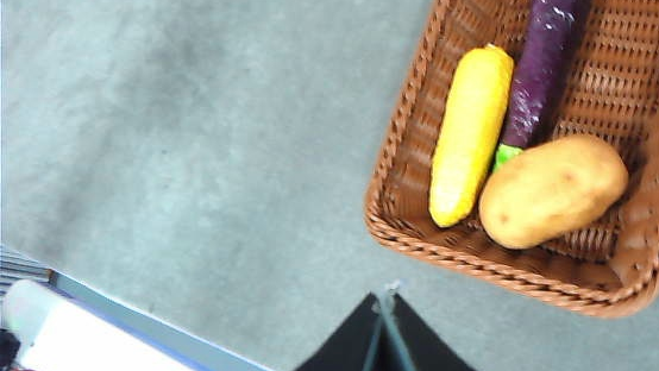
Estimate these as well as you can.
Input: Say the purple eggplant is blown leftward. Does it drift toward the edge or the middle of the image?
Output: the middle
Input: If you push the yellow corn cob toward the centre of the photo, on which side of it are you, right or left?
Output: right
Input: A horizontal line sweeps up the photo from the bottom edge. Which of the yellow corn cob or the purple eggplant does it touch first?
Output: the yellow corn cob
